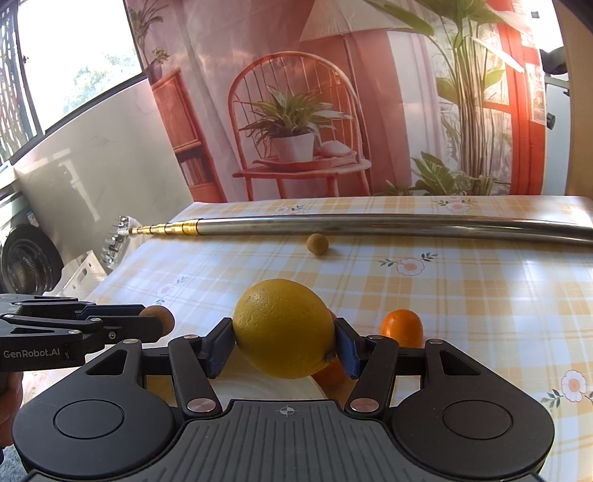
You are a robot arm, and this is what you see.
Q: How do the spot at pixel column 198, row 42 and the big yellow citrus located at column 285, row 328 compare, which is closer to the camera? Use a full sentence.
A: Between the spot at pixel column 198, row 42 and the big yellow citrus located at column 285, row 328, the one closer to the camera is the big yellow citrus located at column 285, row 328.
Q: How do the spot at pixel column 75, row 100 and the spot at pixel column 233, row 142 compare, which is closer to the camera? Use a full sentence.
A: Between the spot at pixel column 75, row 100 and the spot at pixel column 233, row 142, the one closer to the camera is the spot at pixel column 233, row 142.
Q: How do the spot at pixel column 450, row 50 and the spot at pixel column 420, row 260 compare, which is closer to the camera? Use a full sentence.
A: Between the spot at pixel column 450, row 50 and the spot at pixel column 420, row 260, the one closer to the camera is the spot at pixel column 420, row 260.
